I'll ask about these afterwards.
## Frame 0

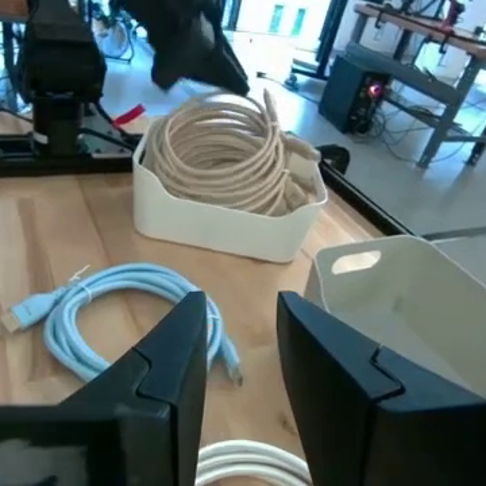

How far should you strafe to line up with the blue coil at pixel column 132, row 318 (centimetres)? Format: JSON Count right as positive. {"right_cm": -7.5}
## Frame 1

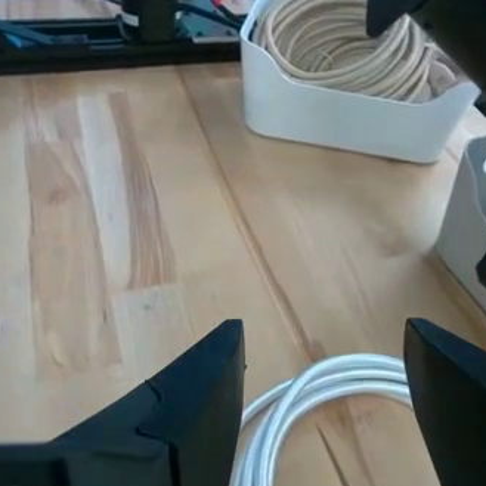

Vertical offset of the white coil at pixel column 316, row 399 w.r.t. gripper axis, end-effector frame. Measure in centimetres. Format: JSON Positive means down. {"down_cm": 9.9}
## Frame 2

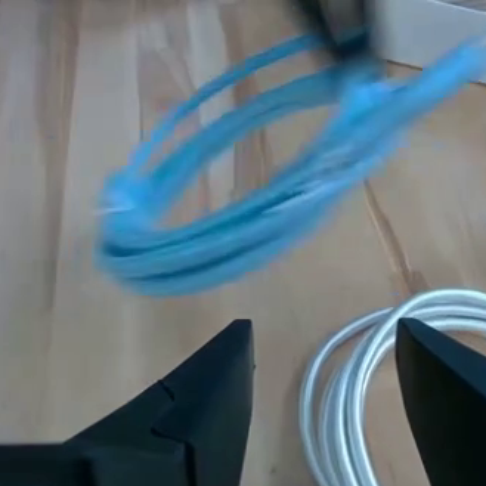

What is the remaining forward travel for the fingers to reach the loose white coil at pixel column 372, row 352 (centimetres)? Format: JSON {"result_cm": 10.7}
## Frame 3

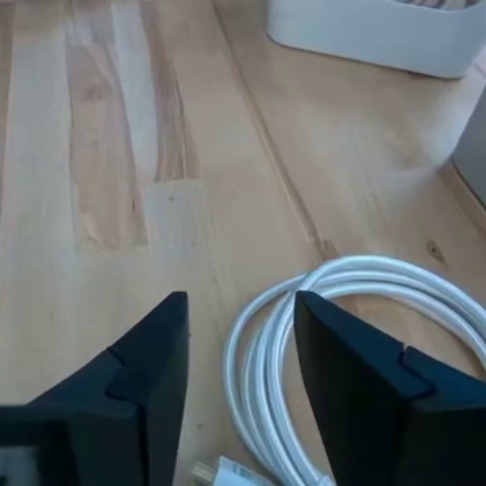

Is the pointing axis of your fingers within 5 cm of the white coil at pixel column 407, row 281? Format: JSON {"result": false}
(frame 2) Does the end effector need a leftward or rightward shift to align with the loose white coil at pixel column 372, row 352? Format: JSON {"result": "right"}
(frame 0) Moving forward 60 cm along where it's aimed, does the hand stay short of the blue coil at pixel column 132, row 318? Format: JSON {"result": false}
